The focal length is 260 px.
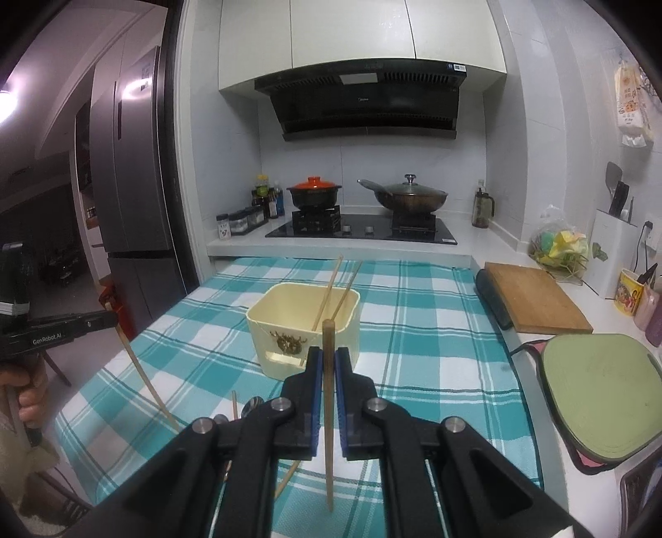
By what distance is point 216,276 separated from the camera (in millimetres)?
829

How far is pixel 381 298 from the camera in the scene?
636 mm

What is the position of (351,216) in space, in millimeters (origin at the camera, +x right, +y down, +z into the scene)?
(126, -354, 1261)

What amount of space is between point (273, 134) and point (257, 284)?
100.0 cm

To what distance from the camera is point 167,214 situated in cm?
89.3

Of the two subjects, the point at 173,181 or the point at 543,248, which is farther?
the point at 173,181

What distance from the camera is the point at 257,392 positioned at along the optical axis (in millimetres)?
388

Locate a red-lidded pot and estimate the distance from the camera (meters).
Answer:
(315, 193), 1.022 meters

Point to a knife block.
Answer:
(612, 253)

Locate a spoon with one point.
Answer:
[253, 406]

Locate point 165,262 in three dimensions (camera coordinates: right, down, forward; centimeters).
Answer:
(-77.4, -11.5, 104.0)

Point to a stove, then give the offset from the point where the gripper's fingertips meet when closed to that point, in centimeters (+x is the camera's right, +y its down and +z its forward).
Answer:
(363, 228), offset (15.3, -27.6, 89.9)

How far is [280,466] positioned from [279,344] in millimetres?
178

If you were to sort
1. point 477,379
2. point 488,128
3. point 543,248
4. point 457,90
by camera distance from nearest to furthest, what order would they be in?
point 477,379 < point 543,248 < point 457,90 < point 488,128

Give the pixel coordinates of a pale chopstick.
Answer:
(328, 414)

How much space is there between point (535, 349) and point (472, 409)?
148 millimetres

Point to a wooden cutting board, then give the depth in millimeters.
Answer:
(533, 300), 421 millimeters

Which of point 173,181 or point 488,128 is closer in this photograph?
point 173,181

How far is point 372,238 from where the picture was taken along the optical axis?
903mm

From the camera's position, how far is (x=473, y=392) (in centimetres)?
34.2

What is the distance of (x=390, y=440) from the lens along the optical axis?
64mm

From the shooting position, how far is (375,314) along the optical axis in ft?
1.886

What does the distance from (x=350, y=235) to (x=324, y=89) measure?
70.8 centimetres
